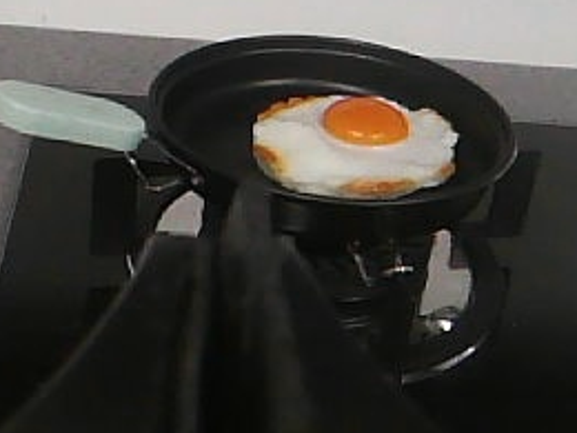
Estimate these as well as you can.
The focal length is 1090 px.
Query: In terms of distance from the camera, does the point at 96,29 exceed the point at 314,263? Answer yes or no.
Result: Yes
Query: Work out how far the point at 453,416 is from the camera's viewpoint.
Result: 0.469 metres
Query: How far away does the point at 431,278 sit from the point where this was shot?
Result: 0.530 metres
Query: Depth check: which is nearer the camera, the point at 429,123 or the point at 558,214?
Result: The point at 429,123
Query: Along the viewing direction, how far away is the point at 551,234?
Result: 0.600 metres
